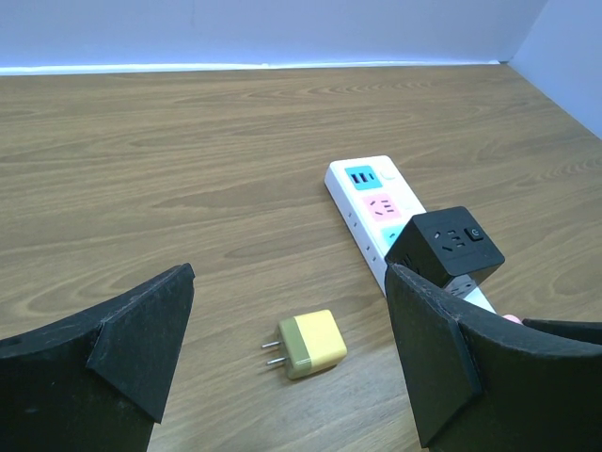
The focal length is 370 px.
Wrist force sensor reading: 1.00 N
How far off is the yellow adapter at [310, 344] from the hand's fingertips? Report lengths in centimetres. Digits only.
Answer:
14.0
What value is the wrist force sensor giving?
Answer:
1.00 N
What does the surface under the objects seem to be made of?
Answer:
It looks like wood, or something with a wood-grain finish.
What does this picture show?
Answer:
A yellow and green plug adapter lies on a brown wood-grain surface between two black gripper fingers, near a white power strip with a black cube-shaped adapter on it.
